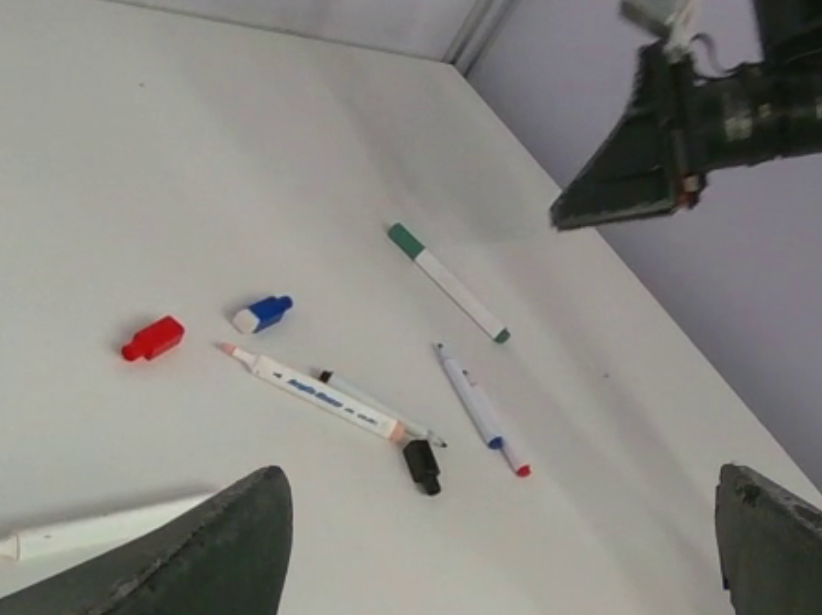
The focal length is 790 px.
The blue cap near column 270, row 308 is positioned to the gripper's left.
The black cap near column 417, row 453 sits 31.4 cm from the gripper's fingertips.
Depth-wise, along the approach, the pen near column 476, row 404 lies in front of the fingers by 24.7 cm.
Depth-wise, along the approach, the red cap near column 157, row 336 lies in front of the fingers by 19.9 cm.
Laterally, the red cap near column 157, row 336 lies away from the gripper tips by 17.9 cm left.
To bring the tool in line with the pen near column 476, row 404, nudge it left.
